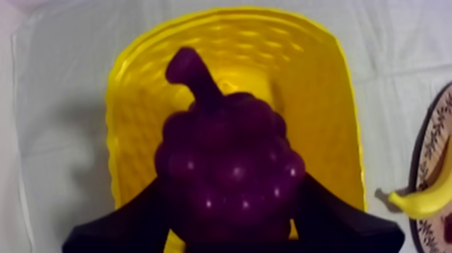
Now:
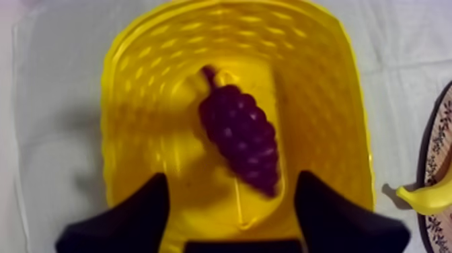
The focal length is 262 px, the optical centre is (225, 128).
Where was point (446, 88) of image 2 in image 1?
[439, 94]
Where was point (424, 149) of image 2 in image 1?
[416, 155]
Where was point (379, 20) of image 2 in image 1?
[374, 28]
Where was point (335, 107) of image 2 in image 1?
[330, 120]
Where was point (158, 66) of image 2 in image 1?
[159, 79]
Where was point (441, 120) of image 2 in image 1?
[434, 127]
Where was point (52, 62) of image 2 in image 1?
[53, 70]
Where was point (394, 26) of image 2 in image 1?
[390, 33]
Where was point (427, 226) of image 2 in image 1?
[418, 229]
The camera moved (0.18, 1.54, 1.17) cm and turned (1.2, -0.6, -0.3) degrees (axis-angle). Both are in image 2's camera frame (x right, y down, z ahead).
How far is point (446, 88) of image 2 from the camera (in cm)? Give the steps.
Same point in image 1: (439, 94)
Lens distortion: too large to triangulate
Depth by eye ≈ 27.6 cm
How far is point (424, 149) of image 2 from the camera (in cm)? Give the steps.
Same point in image 1: (416, 155)
Lens distortion: too large to triangulate
Depth by eye ≈ 27.1 cm
